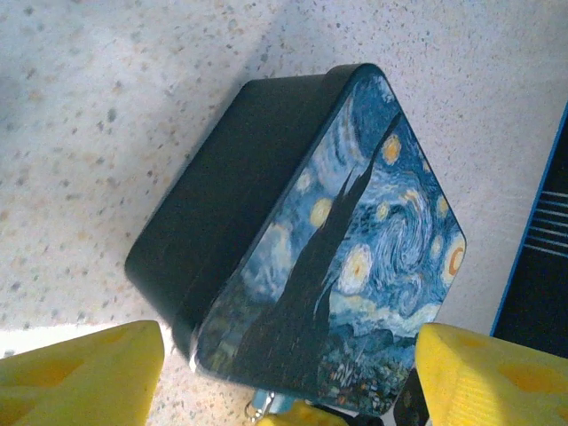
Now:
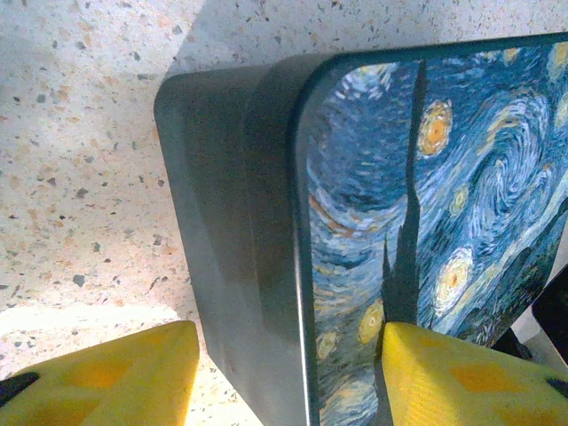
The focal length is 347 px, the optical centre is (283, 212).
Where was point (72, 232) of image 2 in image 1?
[5, 316]
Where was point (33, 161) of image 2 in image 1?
out of view
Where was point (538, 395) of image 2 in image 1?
on the gripper
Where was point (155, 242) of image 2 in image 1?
[79, 318]
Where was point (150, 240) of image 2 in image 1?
[74, 316]
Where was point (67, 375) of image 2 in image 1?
on the gripper
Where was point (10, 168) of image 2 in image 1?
out of view
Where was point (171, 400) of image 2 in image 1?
on the gripper
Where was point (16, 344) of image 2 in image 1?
out of view
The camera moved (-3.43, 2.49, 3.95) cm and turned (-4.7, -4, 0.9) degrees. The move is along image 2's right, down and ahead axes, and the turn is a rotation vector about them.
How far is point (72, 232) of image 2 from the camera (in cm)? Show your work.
In image 1: (5, 316)
Lens distortion: small
With the camera's turn undone = (5, 316) rotated by (4.7, 4, -0.9) degrees = (49, 285)
Shift in y = 285 − 232 = 53 px
Pixels from centre = 285 − 212 = 73 px
Depth = (focal length × move down − pixels from centre × move ahead) / shift = (347 × 2.49 − 73 × 3.95) / 53 = (864.03 − 288.35) / 53 = 575.68 / 53 = 10.9 cm
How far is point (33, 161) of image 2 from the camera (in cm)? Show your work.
In image 1: out of view, so can't triangulate
Depth by eye ≈ 9.4 cm
